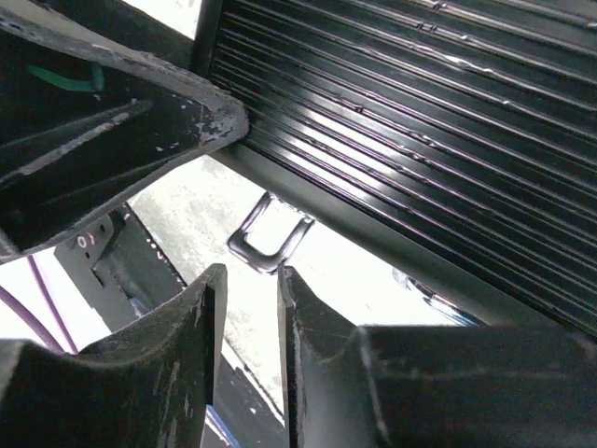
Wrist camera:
depth from camera for the surface at [167, 312]
No need to be exact. Answer in a sentence.
I'd say 9 cm.
From this vantage point, how far off is the surface at [394, 94]? No need to be exact. Tell me briefly.
Approximately 11 cm.
camera to the surface at [541, 356] distance pls
No need to be exact. Tell me briefly.
Approximately 3 cm.
What's the distance from my viewpoint to the surface at [590, 185]? No need to be exact. Tell me briefly.
Somewhere near 10 cm.
Guess how far the surface at [64, 260] is from the lens. No need to be exact. Tell me briefly.
Maybe 35 cm.
What's the camera's distance to the surface at [29, 21]? No need to be exact. Tell me briefly.
About 8 cm.
